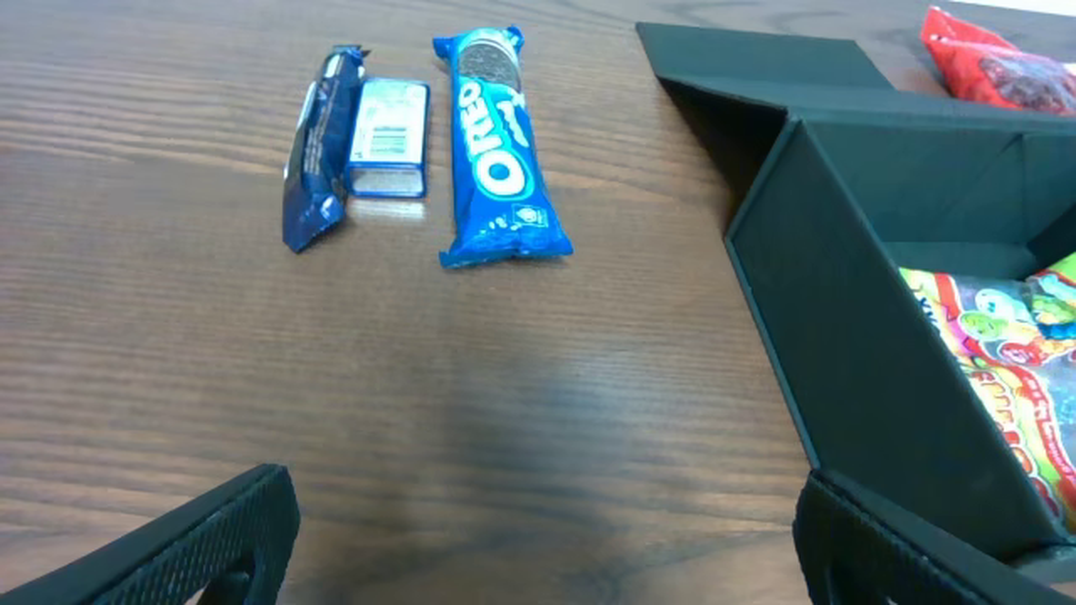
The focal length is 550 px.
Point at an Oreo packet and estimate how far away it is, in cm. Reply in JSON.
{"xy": [315, 194], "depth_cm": 24.7}
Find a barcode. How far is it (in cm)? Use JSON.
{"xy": [390, 135], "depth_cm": 28.4}
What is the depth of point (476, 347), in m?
0.24
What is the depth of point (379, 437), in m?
0.21
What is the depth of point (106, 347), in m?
0.22
